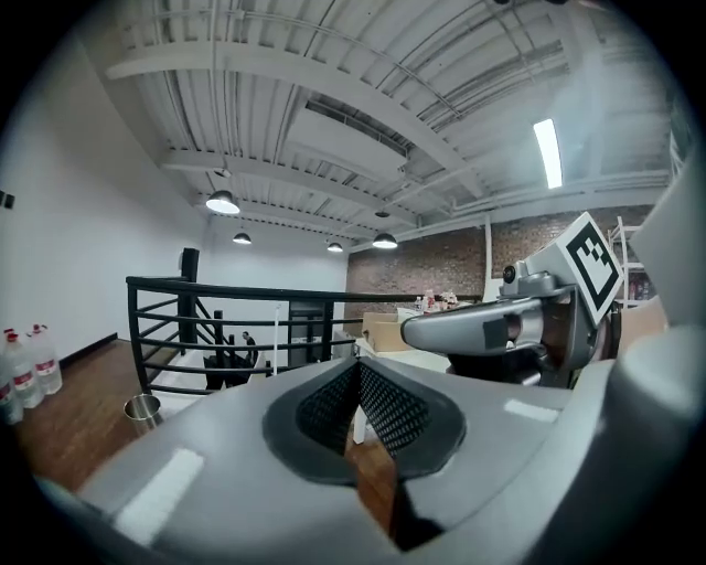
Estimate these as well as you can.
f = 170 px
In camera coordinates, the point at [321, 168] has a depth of 102in.
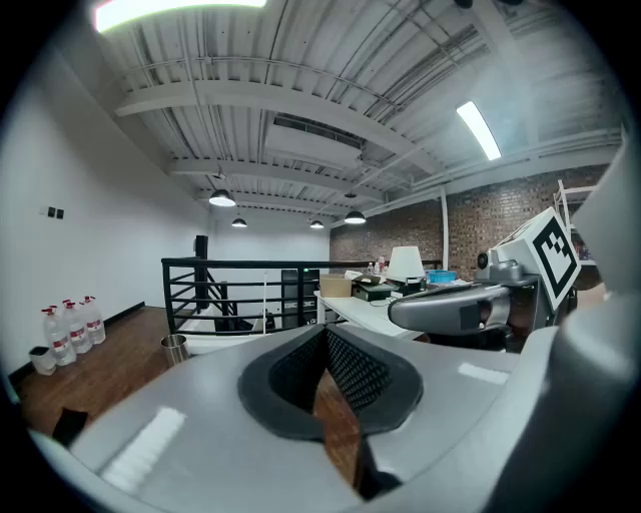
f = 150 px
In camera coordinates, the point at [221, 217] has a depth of 217in.
